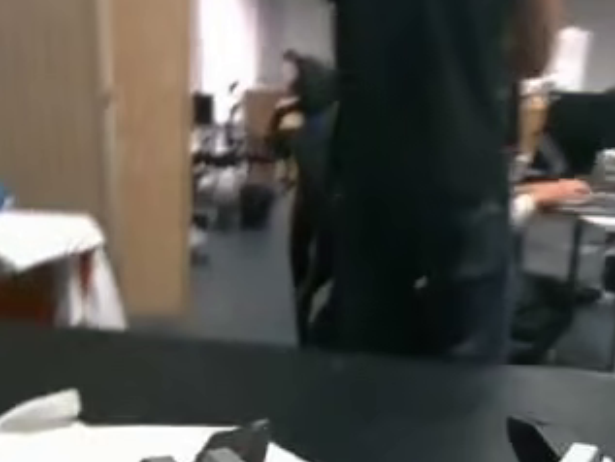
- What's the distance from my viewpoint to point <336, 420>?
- 1.7 feet
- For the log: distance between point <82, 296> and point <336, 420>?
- 3.4 feet
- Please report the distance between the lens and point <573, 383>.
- 1.9 feet
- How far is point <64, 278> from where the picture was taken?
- 4.5 feet
